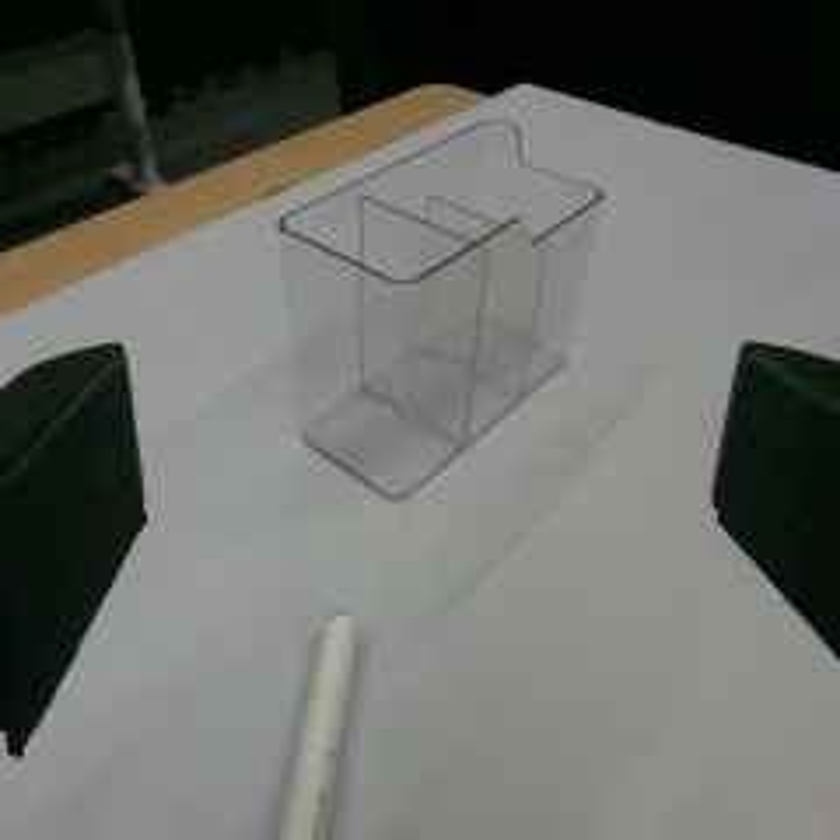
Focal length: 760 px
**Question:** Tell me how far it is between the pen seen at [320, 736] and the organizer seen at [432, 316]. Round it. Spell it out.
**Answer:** fourteen centimetres

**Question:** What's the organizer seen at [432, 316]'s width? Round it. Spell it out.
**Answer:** fourteen centimetres

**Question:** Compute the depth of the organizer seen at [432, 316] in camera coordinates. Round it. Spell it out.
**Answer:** twenty-five centimetres

